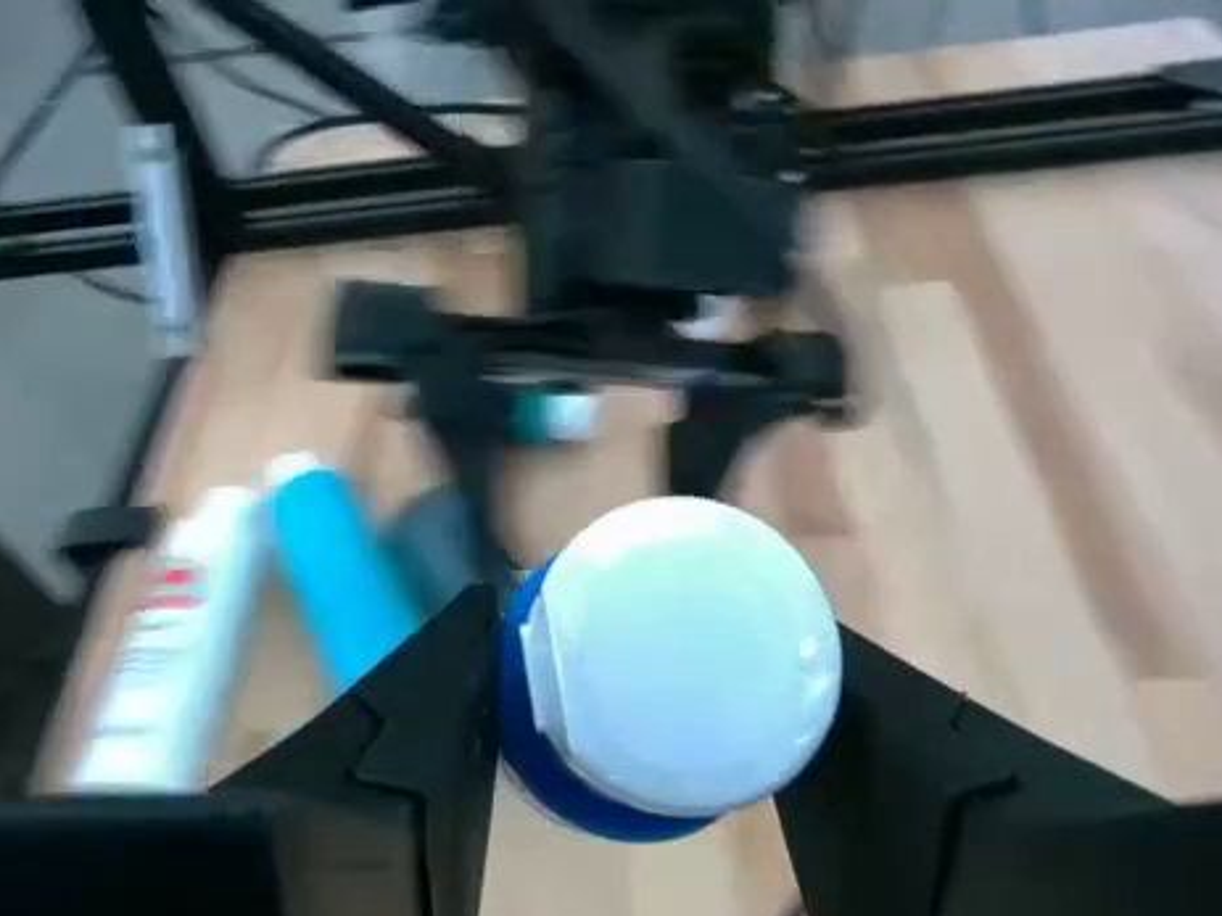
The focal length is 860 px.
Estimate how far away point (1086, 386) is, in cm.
47.0
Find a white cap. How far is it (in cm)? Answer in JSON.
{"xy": [679, 629], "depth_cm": 7.0}
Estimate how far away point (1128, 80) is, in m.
0.61
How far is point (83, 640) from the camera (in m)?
0.45
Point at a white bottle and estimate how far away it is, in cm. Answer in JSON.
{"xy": [157, 735], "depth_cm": 36.2}
